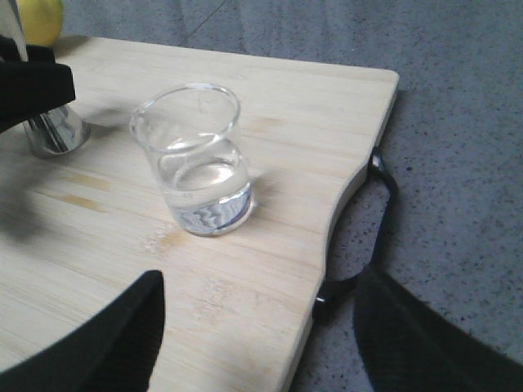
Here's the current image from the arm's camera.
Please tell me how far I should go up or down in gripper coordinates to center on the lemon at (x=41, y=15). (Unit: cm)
The gripper should go 8.7 cm up.
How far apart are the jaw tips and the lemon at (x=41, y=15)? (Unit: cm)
Around 34.6 cm, I'd say.
